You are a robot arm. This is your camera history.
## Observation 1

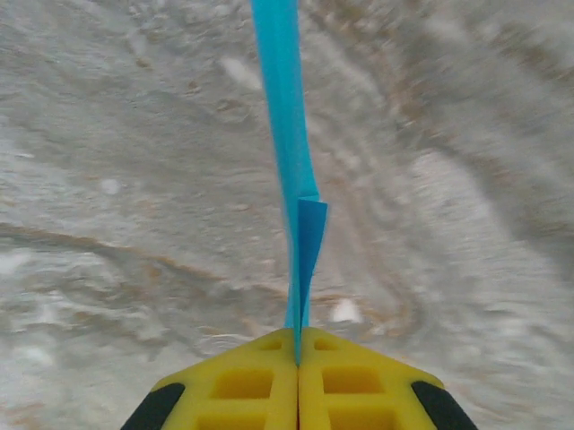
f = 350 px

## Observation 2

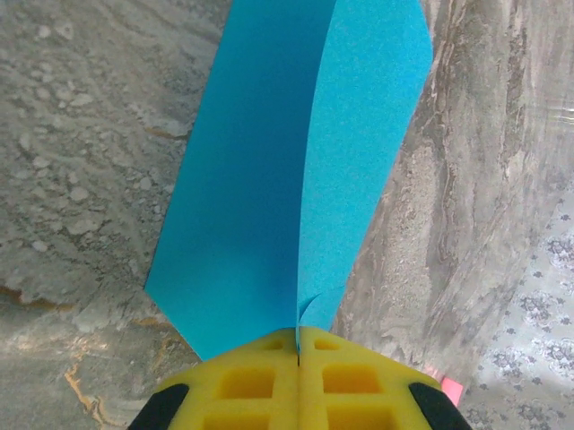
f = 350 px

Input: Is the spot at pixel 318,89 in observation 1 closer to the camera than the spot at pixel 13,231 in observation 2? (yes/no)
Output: no
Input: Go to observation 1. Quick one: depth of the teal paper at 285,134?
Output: approx. 24.6 centimetres
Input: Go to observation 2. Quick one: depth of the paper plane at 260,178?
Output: approx. 8.9 centimetres
